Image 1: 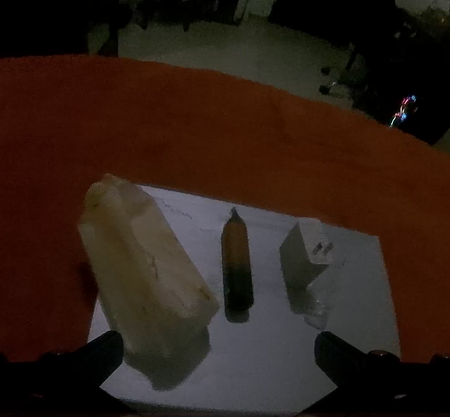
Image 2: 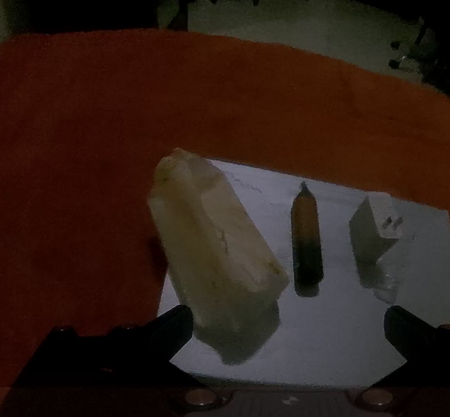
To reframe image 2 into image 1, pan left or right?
right
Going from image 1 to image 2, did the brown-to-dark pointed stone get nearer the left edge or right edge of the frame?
right edge
